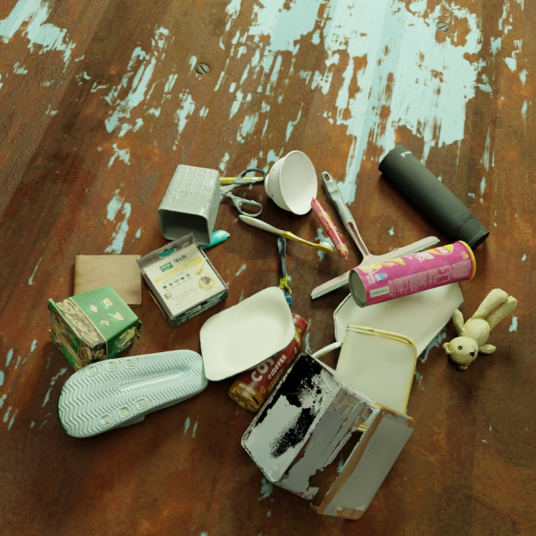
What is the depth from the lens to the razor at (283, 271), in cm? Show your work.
Edges: (281, 236), (288, 303)
True span across the view ≈ 12.1 cm
Span in pixels = √((288 − 281)² + (303 − 236)²) = 67 px
Focal length ≈ 680 px
Distance from the camera = focal length × true span ÷ span in pixels = 680 × 12.1 ÷ 67 = 122.8 cm
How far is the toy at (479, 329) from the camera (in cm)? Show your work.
Edges: (499, 288), (460, 370)
True span across the view ≈ 15.6 cm
Span in pixels = √((499 − 460)² + (370 − 288)²) = 91 px
Distance from the camera = focal length × true span ÷ span in pixels = 680 × 15.6 ÷ 91 = 116.6 cm
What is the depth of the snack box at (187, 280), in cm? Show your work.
Edges: (164, 245), (202, 312)
True span across the view ≈ 13.4 cm
Span in pixels = √((202 − 164)² + (312 − 245)²) = 77 px
Distance from the camera = focal length × true span ÷ span in pixels = 680 × 13.4 ÷ 77 = 118.3 cm
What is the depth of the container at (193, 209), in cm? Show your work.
Edges: (200, 166), (200, 244)
True span across the view ≈ 14.0 cm
Span in pixels = 244 − 166 = 78 px
Distance from the camera = focal length × true span ÷ span in pixels = 680 × 14.0 ÷ 78 = 122.1 cm
